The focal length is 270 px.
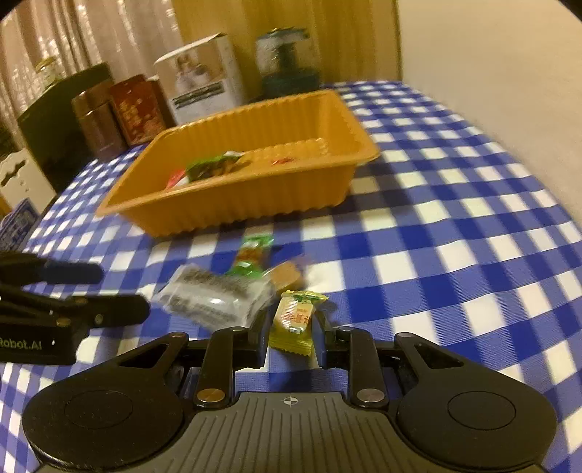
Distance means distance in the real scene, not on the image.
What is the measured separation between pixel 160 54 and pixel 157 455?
5.448 ft

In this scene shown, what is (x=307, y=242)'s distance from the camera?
232 millimetres

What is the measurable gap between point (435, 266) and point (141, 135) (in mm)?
631

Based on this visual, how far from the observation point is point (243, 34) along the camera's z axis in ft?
1.514

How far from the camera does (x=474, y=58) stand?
10.60 inches

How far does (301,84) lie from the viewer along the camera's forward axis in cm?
46.1

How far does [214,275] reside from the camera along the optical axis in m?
0.197

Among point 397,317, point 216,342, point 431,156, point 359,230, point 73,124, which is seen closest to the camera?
point 216,342

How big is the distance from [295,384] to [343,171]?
0.164 meters

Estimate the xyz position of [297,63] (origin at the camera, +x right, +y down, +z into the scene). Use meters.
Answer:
(0.013, -0.364, 0.438)

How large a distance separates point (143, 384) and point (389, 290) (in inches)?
6.58

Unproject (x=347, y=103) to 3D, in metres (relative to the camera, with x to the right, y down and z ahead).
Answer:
(0.108, -0.283, 0.458)

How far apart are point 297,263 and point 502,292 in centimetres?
16.6

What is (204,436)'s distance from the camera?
0.138ft

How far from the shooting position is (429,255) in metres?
0.196

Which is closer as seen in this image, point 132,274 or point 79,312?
point 79,312

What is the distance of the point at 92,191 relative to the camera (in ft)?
1.414

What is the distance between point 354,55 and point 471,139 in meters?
0.381

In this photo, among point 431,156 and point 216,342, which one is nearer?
point 216,342

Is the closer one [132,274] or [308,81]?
[132,274]

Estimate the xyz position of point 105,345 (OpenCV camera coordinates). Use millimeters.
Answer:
(-165, 84, 191)

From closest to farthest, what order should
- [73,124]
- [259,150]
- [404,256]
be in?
1. [404,256]
2. [259,150]
3. [73,124]

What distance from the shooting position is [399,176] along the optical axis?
274 millimetres
